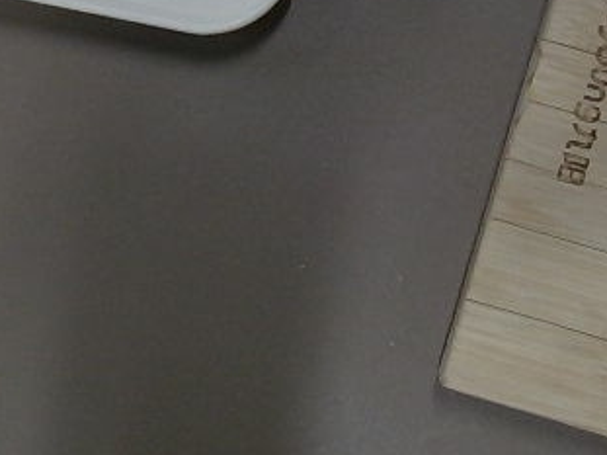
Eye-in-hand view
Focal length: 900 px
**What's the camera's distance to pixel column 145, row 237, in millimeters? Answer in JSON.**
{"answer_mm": 347}

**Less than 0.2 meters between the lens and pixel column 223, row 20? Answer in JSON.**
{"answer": false}

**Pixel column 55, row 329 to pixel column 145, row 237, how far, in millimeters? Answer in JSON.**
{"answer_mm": 49}

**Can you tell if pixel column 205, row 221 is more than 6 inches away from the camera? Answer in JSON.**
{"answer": true}

